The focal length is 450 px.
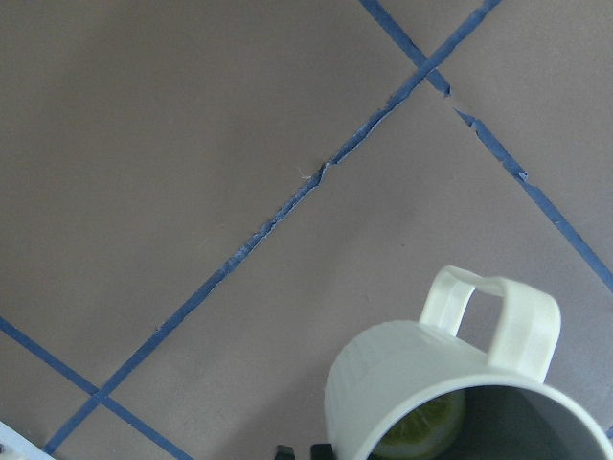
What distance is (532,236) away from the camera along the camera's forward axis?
38.5 centimetres

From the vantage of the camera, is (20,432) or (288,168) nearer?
(288,168)

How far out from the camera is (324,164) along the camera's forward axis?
35.9 cm

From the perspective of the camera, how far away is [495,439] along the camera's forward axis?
0.676ft

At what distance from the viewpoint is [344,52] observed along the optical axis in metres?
0.339

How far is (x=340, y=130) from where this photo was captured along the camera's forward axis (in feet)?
1.158

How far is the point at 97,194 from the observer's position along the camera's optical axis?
1.158 feet

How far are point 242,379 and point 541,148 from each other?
324mm

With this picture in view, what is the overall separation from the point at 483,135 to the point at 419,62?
79mm

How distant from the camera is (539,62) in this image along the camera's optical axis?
0.349 m

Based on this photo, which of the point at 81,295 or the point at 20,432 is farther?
the point at 20,432

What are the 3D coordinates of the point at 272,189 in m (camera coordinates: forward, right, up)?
(0.361, -0.028, 0.035)

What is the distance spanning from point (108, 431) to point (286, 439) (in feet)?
0.534

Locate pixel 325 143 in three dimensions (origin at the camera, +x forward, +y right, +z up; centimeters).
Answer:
(35.5, 1.4, 7.1)

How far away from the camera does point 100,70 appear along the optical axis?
331 millimetres

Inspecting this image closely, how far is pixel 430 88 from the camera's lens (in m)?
0.349

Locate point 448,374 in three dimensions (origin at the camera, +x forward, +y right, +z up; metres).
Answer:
(0.162, 0.052, -0.051)

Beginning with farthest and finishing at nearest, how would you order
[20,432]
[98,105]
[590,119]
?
[20,432], [590,119], [98,105]

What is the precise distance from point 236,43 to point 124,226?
6.62 inches

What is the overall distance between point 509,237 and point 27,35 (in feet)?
1.345

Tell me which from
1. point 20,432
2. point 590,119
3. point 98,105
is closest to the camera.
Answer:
point 98,105

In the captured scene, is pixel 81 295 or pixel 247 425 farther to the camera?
pixel 247 425

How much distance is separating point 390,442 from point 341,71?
25.9 cm
